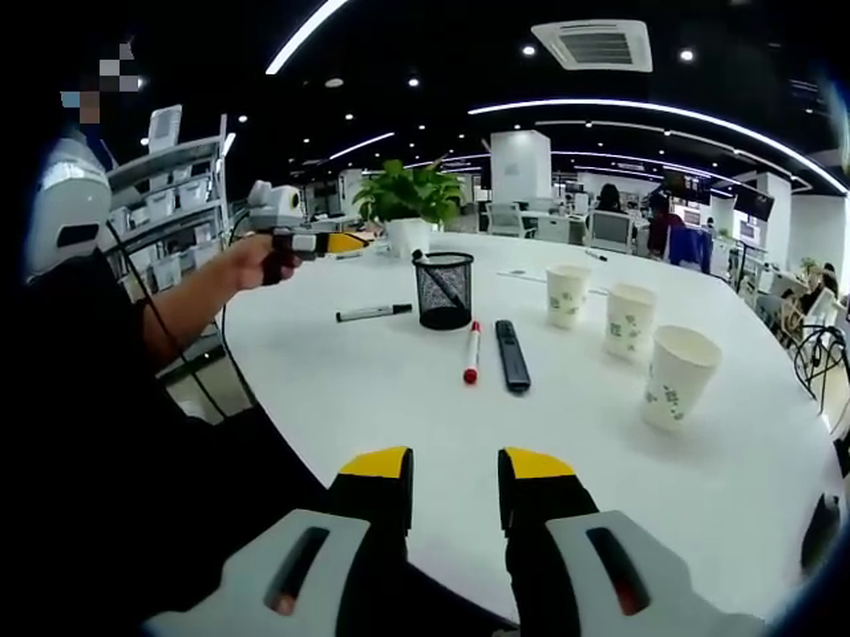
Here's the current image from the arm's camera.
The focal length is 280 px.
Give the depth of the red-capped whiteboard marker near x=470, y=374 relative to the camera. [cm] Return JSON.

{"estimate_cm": 28.7}

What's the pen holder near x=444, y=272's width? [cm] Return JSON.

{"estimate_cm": 7.5}

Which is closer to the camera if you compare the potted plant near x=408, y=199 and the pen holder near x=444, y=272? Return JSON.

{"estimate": "pen holder"}

